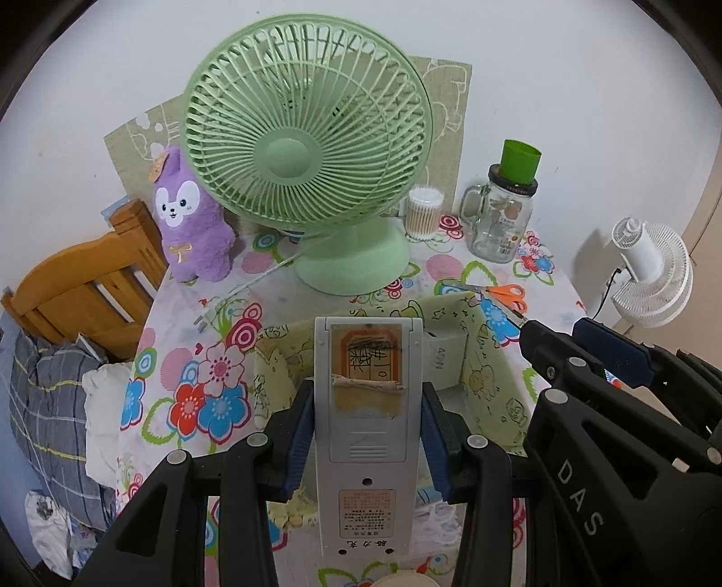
1. How far is the surface at (427, 279) from me, looking through this camera? I need it in mm. A rough figure will do. Answer in a sentence.
In camera coordinates, the surface at (427, 279) has a depth of 379 millimeters.
2. I need the actual distance from the surface at (469, 363) to the surface at (427, 279), not the on-screen one. I need it in mm. A rough figure will do. Answer in a sentence.
The vector from the surface at (469, 363) to the surface at (427, 279) has a length of 164 millimeters.
3. Is the distance from the camera to the surface at (395, 419) greater than the distance to the surface at (349, 281)?
No.
4. Given the surface at (282, 253) and the surface at (469, 363), return the one farther from the camera. Answer in a sentence.
Comparing how far the surface at (282, 253) and the surface at (469, 363) are from the camera, the farther is the surface at (282, 253).
5. Estimate depth: the surface at (367, 236). I need it in mm. A rough figure will do. Answer in a sentence.
The range from the camera to the surface at (367, 236) is 398 millimeters.
6. The surface at (275, 389) is how far from the camera? I need it in mm. A rough figure will do. Tell me briefly.
The depth of the surface at (275, 389) is 214 millimeters.
